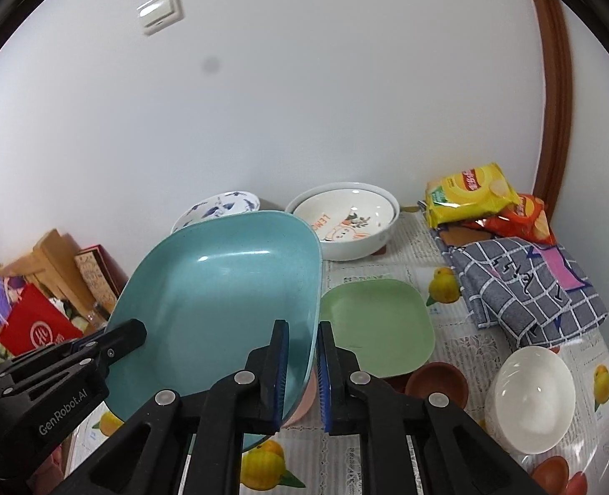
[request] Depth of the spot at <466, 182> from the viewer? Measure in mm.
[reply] 392 millimetres.
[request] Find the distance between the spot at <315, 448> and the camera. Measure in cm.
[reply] 20.7 centimetres.
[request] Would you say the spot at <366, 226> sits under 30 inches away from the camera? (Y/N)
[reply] Y.
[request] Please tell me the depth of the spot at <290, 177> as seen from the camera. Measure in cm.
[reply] 51.0 centimetres.
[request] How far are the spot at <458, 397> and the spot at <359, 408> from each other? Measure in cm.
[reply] 22.3 centimetres.
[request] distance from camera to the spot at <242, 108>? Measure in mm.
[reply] 426 millimetres.
